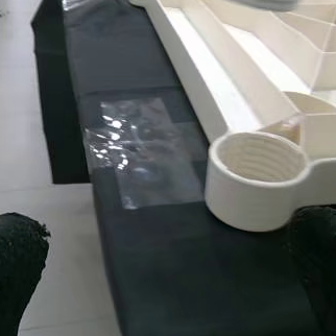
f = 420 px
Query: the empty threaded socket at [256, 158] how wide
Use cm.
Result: Around 5.1 cm
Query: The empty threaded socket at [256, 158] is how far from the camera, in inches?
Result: Around 10.2 in
